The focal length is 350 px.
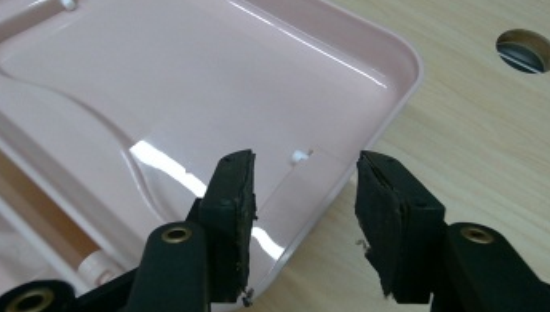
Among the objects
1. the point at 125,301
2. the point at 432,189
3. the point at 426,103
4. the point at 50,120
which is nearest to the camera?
the point at 125,301

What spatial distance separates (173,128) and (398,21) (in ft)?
0.780

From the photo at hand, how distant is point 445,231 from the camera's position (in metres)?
0.071

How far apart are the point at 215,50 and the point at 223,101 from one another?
0.116 feet

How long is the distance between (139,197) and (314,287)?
0.121m

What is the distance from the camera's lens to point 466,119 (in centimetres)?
26.7

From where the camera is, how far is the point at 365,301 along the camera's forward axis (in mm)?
213

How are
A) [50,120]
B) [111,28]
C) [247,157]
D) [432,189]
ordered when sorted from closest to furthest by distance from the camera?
1. [247,157]
2. [50,120]
3. [111,28]
4. [432,189]

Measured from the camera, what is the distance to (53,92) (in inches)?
7.32

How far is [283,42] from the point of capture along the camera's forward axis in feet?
0.689

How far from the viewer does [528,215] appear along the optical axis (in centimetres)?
23.3

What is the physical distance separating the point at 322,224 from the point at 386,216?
15.7cm

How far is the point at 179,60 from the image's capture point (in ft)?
0.651

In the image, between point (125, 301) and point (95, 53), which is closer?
point (125, 301)

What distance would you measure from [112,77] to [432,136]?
8.74 inches

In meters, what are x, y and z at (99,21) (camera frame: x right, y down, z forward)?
(-0.104, -0.080, 0.206)

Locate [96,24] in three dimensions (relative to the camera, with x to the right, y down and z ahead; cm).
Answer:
(-10.6, -7.8, 20.5)

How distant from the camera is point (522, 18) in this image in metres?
0.311

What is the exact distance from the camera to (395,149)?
0.847 feet

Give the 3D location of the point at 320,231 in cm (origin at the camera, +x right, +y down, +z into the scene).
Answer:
(3.1, 5.0, 23.3)

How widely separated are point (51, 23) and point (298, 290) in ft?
0.720

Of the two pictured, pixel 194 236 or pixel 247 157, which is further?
pixel 247 157

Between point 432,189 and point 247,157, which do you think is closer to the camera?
point 247,157
